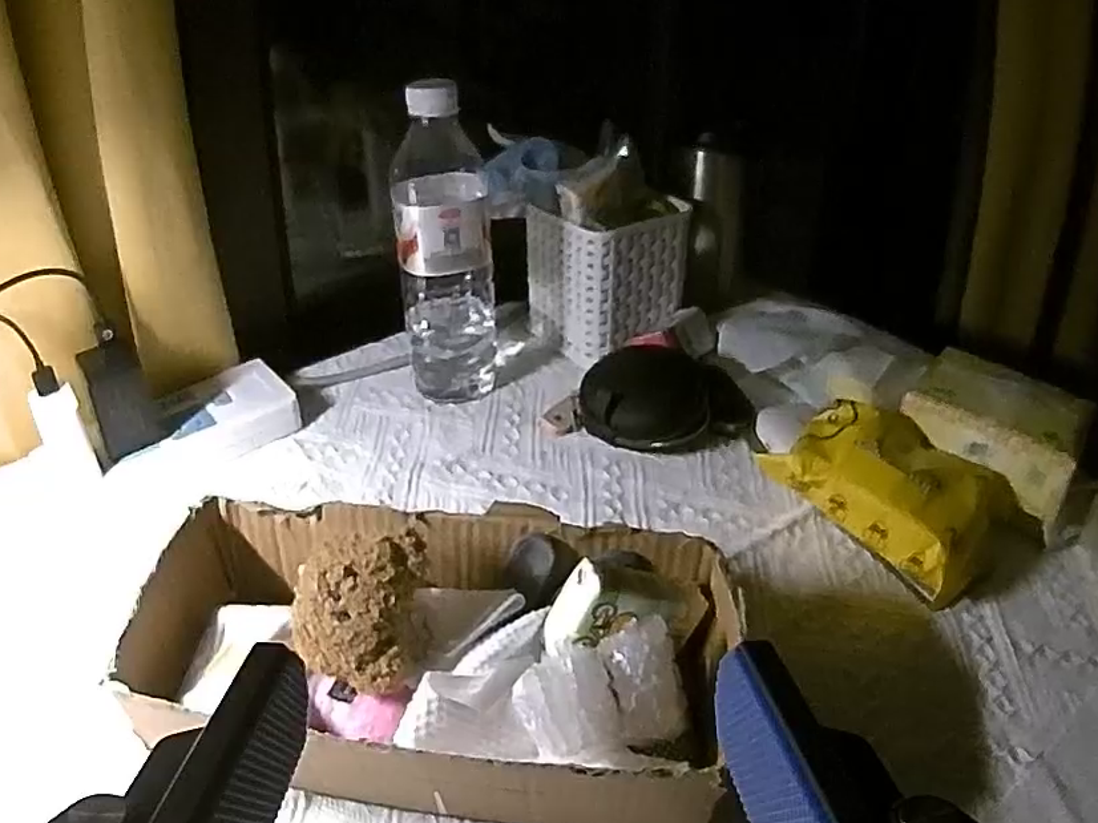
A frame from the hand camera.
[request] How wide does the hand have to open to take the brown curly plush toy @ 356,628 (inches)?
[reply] 2.1 in
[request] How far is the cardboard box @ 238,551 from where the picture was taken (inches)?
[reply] 16.2 in
